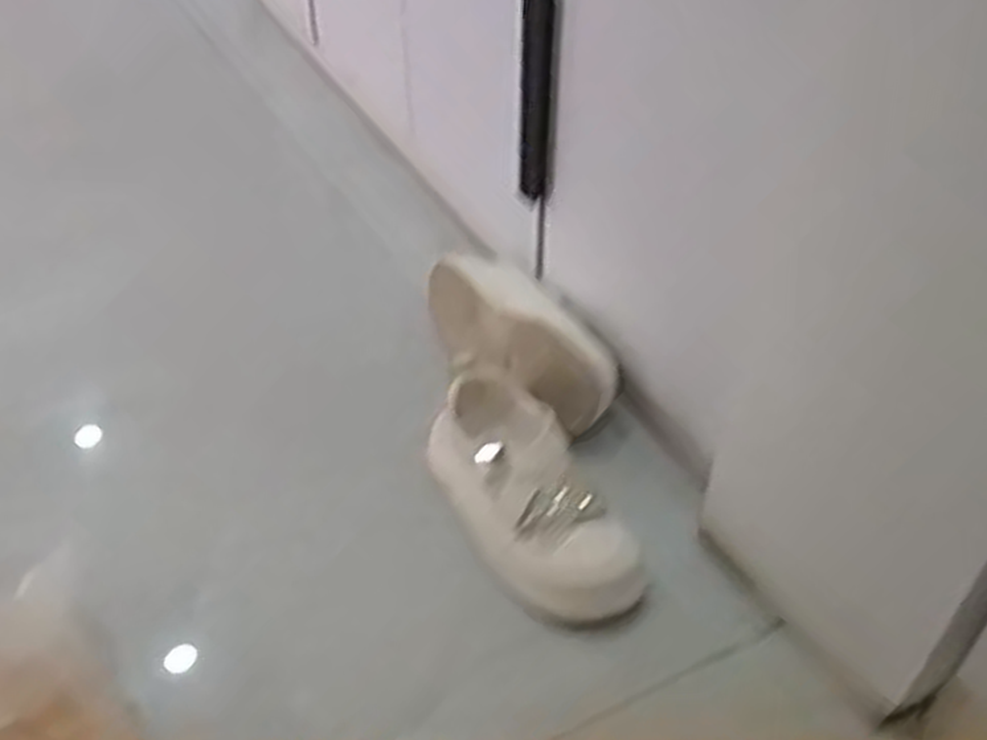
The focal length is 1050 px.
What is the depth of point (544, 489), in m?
0.857
